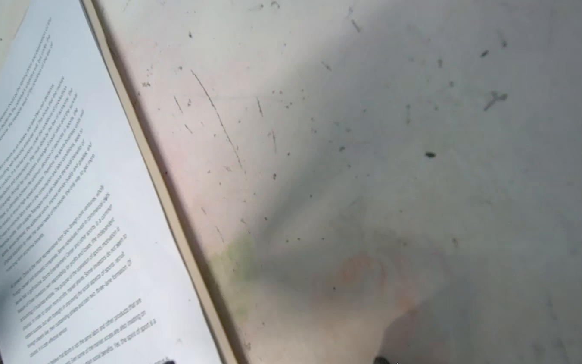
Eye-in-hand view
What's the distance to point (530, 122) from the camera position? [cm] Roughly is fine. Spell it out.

eight centimetres

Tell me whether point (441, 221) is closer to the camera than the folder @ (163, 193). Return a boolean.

true

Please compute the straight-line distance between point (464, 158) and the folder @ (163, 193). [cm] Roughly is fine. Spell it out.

twelve centimetres

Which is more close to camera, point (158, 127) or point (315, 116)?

point (315, 116)

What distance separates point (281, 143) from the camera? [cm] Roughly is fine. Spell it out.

eleven centimetres

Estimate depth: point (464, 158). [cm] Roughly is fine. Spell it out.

nine centimetres

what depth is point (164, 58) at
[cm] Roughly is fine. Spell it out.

fourteen centimetres

